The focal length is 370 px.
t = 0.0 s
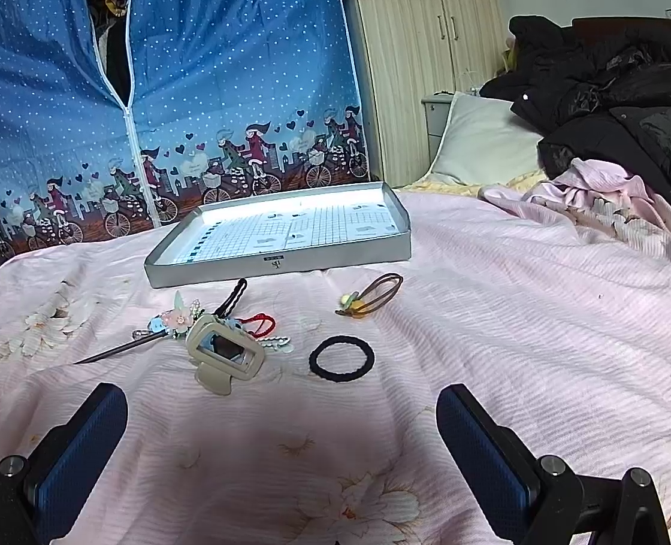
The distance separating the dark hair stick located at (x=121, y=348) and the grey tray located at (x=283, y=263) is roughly 21 centimeters.
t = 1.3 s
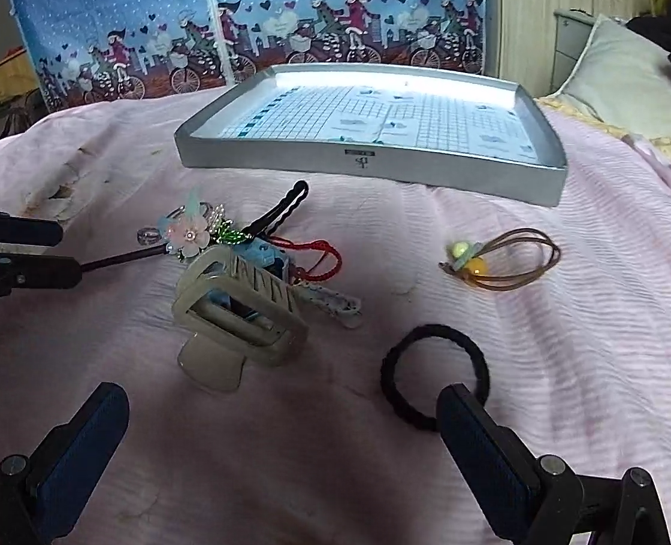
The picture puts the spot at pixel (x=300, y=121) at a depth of 38 centimeters.
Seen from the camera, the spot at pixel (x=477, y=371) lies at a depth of 17 centimeters.
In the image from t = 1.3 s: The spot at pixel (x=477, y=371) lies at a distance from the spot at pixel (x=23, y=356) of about 26 centimeters.
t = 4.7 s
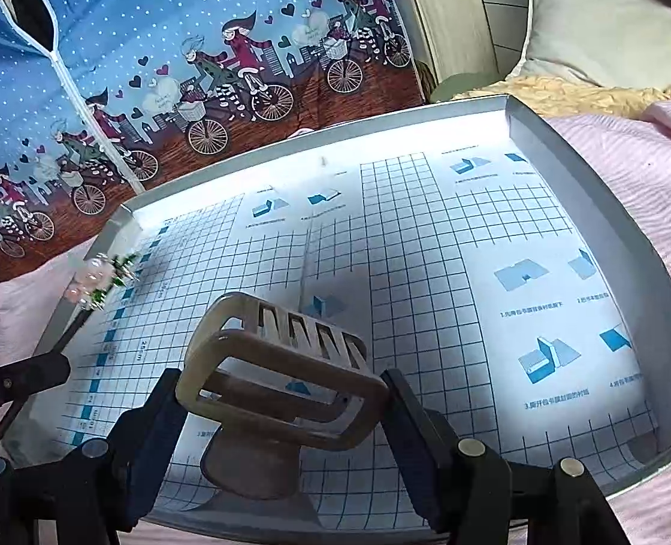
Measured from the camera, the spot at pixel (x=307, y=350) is 10 centimeters away.
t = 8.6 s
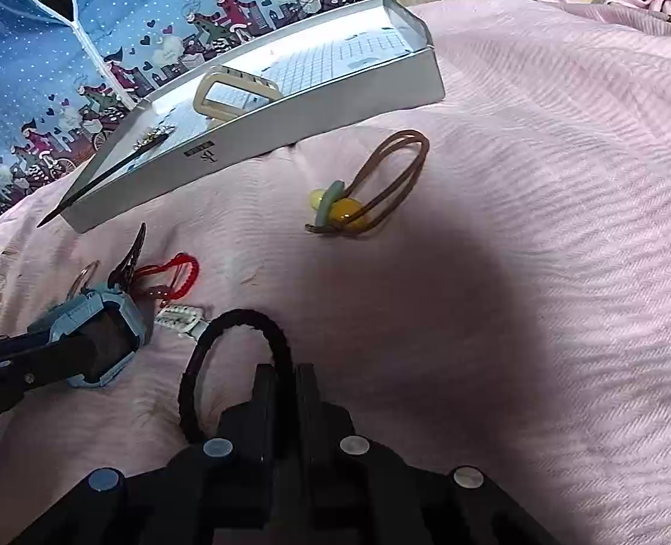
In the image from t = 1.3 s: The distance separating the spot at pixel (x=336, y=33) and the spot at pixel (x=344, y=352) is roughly 99 centimeters.
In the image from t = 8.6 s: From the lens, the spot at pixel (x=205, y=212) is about 22 centimeters away.
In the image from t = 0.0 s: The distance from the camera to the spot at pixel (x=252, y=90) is 106 centimeters.
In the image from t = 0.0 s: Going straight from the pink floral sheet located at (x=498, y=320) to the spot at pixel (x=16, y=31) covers 157 centimeters.
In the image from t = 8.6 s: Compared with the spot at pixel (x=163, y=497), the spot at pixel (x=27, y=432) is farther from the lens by 8 centimeters.
